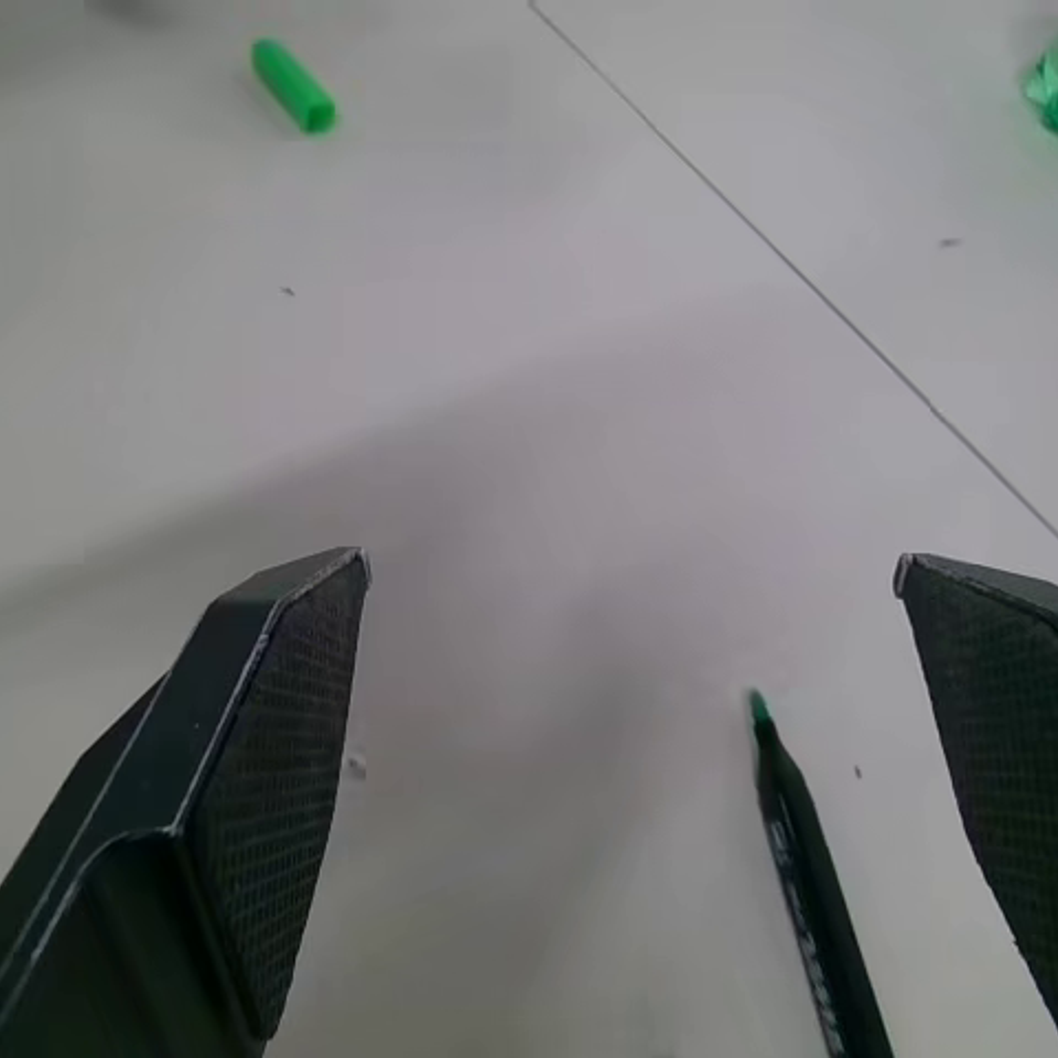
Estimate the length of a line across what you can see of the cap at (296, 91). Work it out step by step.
True span ≈ 3.3 cm
Edge pixels: (254, 42), (330, 131)
Span in the image = √((330 − 254)² + (131 − 42)²) = 117 px
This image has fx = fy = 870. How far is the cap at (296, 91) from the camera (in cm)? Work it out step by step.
Distance from the camera = focal length × true span ÷ span in the image = 870 × 3.3 ÷ 117 = 24.5 cm
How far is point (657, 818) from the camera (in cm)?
16.7
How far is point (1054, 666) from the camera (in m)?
0.07
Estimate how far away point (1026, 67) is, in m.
0.38
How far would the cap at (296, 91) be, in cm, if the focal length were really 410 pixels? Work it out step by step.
Distance from the camera = focal length × true span ÷ span in the image = 410 × 3.3 ÷ 117 = 11.6 cm
